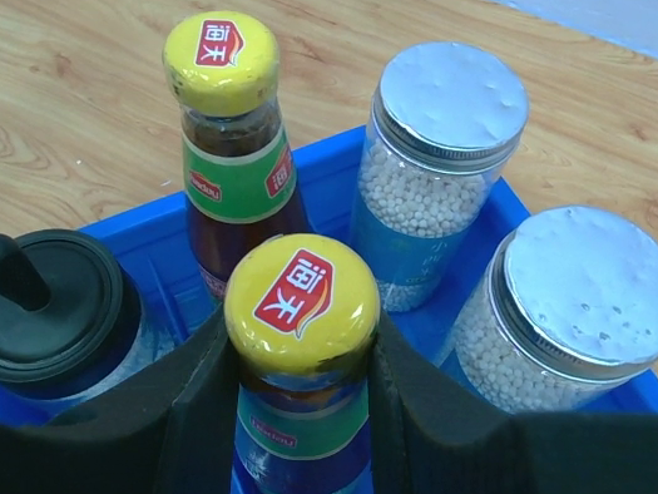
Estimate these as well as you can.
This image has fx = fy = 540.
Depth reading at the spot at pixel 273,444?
Depth: 14.3 cm.
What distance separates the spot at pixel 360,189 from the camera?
Depth: 25.0 cm.
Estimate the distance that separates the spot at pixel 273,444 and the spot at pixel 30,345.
My estimate is 10.4 cm.
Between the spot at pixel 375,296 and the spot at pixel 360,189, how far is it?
Around 13.9 cm, point to point.
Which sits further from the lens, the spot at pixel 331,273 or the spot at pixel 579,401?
The spot at pixel 579,401 is further away.
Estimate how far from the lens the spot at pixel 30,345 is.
About 18.9 cm from the camera.
